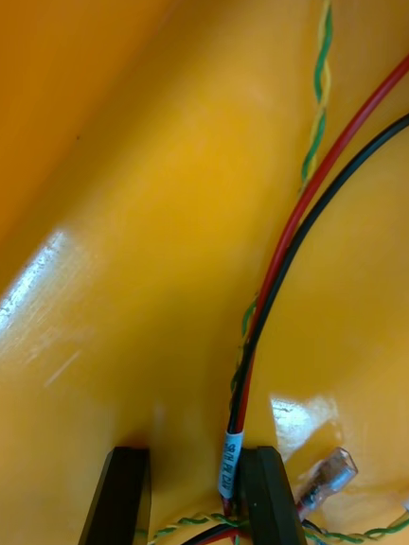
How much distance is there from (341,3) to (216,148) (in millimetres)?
38

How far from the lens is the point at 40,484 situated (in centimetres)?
10.8

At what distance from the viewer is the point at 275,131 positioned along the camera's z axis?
8.3cm

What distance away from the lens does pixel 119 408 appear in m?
0.101

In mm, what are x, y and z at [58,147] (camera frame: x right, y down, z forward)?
(-32, -27, 81)

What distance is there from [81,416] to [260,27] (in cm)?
10.3

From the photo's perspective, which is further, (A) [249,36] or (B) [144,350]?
(B) [144,350]

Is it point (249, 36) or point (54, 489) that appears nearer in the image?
point (249, 36)

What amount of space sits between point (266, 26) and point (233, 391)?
85 mm

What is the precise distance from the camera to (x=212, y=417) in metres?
0.103

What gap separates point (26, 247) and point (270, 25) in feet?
0.233

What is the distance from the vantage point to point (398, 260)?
0.093 m

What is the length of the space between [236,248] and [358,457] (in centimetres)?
7.5

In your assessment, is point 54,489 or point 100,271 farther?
point 54,489

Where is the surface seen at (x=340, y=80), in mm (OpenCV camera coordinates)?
(29, -41, 81)

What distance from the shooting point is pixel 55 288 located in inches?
3.49

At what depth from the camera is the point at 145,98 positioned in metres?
0.078

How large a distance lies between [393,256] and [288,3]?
0.199ft

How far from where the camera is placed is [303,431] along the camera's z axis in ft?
0.356

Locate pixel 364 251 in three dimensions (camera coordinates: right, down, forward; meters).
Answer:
(0.039, -0.005, 0.092)

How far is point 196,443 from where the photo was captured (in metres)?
0.105
